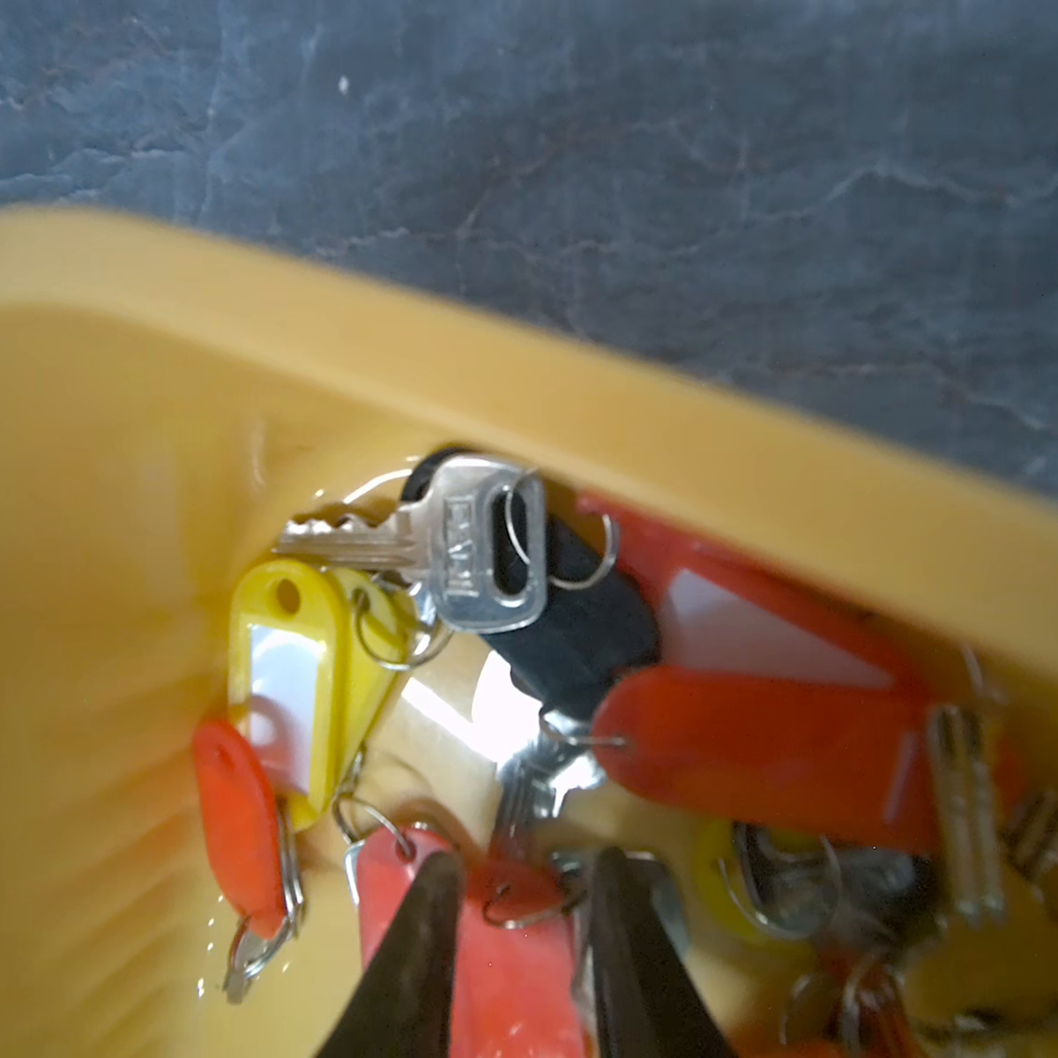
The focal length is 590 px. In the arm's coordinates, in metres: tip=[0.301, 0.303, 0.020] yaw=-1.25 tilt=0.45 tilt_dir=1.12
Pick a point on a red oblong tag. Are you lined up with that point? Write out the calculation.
Red oblong tag: pixel (502, 972)
Where the gripper would land: (539, 839)
Offset right in the picture ~ -0.004 m
Offset up in the picture ~ -0.020 m
Picture right, in the arm's axes = (cos(yaw), sin(yaw)) = (cos(-1.25), sin(-1.25)) = (0.315, -0.949)
Picture up, in the arm's axes = (-sin(yaw), cos(yaw)) = (0.949, 0.315)
Move = offset right * picture right + offset up * picture up = -0.004 * (0.315, -0.949) + (-0.020) * (0.949, 0.315) = (-0.020, -0.003) m
Goal = tip + move = (0.301, 0.303) + (-0.020, -0.003) = (0.281, 0.300) m
Length of the move = sqrt((-0.020)**2 + (-0.003)**2) = 0.02022 m
Lined up (within 0.02 m)? 0.02022 >= 0.02, so no
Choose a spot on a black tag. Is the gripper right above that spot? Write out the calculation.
Black tag: pixel (573, 624)
Where the gripper would land: (539, 839)
Offset right in the picture ~ 0.007 m
Offset up in the picture ~ 0.038 m
Picture right, in the arm's axes = (cos(yaw), sin(yaw)) = (cos(-1.25), sin(-1.25)) = (0.315, -0.949)
Picture up, in the arm's axes = (-sin(yaw), cos(yaw)) = (0.949, 0.315)
Move = offset right * picture right + offset up * picture up = 0.007 * (0.315, -0.949) + 0.038 * (0.949, 0.315) = (0.038, 0.005) m
Goal = tip + move = (0.301, 0.303) + (0.038, 0.005) = (0.339, 0.308) m
Length of the move = sqrt(0.038**2 + 0.005**2) = 0.038 m
Lined up (within 0.02 m)? 0.038 >= 0.02, so no
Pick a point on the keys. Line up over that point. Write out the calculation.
Keys: pixel (488, 567)
Where the gripper would land: (539, 839)
Offset right in the picture ~ -0.006 m
Offset up in the picture ~ 0.044 m
Picture right, in the arm's axes = (cos(yaw), sin(yaw)) = (cos(-1.25), sin(-1.25)) = (0.315, -0.949)
Picture up, in the arm's axes = (-sin(yaw), cos(yaw)) = (0.949, 0.315)
Move = offset right * picture right + offset up * picture up = -0.006 * (0.315, -0.949) + 0.044 * (0.949, 0.315) = (0.040, 0.020) m
Goal = tip + move = (0.301, 0.303) + (0.040, 0.020) = (0.341, 0.323) m
Length of the move = sqrt(0.040**2 + 0.020**2) = 0.045 m
Already lined up (within 0.02 m)? 0.045 >= 0.02, so no
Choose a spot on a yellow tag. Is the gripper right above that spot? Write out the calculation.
Yellow tag: pixel (290, 679)
Where the gripper would land: (539, 839)
Offset right in the picture ~ -0.045 m
Offset up in the picture ~ 0.022 m
Picture right, in the arm's axes = (cos(yaw), sin(yaw)) = (cos(-1.25), sin(-1.25)) = (0.315, -0.949)
Picture up, in the arm's axes = (-sin(yaw), cos(yaw)) = (0.949, 0.315)
Move = offset right * picture right + offset up * picture up = -0.045 * (0.315, -0.949) + 0.022 * (0.949, 0.315) = (0.007, 0.050) m
Goal = tip + move = (0.301, 0.303) + (0.007, 0.050) = (0.308, 0.353) m
Length of the move = sqrt(0.007**2 + 0.050**2) = 0.050 m
Lined up (within 0.02 m)? 0.050 >= 0.02, so no
